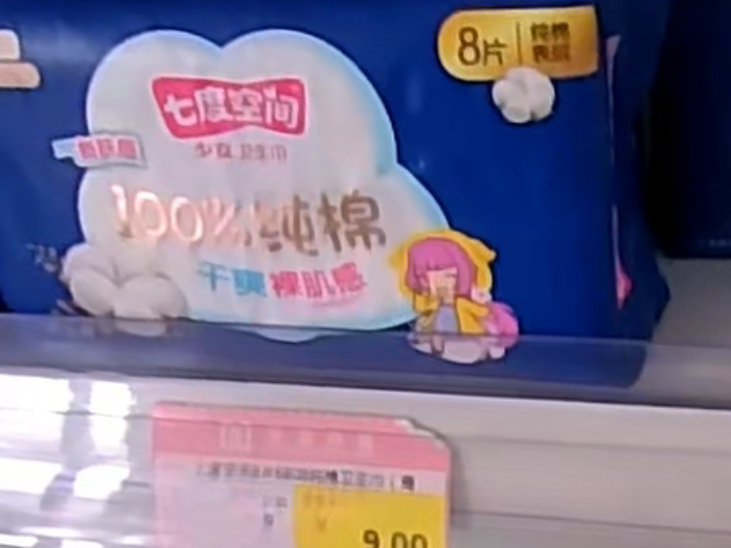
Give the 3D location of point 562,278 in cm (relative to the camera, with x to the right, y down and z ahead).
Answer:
(3.7, 0.1, 21.4)

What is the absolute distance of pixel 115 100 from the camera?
0.22 metres

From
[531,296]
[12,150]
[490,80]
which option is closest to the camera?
[490,80]

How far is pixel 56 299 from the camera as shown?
0.847 ft

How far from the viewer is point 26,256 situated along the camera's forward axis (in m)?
0.26

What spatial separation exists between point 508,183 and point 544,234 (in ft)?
0.04

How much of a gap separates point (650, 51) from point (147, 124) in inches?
3.83

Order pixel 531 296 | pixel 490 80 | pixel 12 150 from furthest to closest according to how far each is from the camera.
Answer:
1. pixel 12 150
2. pixel 531 296
3. pixel 490 80

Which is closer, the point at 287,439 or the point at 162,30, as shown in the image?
the point at 162,30

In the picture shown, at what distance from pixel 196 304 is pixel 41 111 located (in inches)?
1.89

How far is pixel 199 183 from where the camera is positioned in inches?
8.87

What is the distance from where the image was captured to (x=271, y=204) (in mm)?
223

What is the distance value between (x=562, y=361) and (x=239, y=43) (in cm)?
8.7

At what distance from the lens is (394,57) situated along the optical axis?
200 millimetres

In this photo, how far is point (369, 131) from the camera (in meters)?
0.21

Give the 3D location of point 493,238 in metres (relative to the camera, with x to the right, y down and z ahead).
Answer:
(0.024, -0.007, 0.212)

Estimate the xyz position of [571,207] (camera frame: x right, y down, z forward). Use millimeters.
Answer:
(38, -12, 207)

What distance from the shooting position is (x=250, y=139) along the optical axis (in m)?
0.22

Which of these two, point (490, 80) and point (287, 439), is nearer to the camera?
point (490, 80)

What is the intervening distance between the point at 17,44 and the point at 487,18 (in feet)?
0.30

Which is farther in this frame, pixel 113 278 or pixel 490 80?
pixel 113 278

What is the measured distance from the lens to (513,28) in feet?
0.63
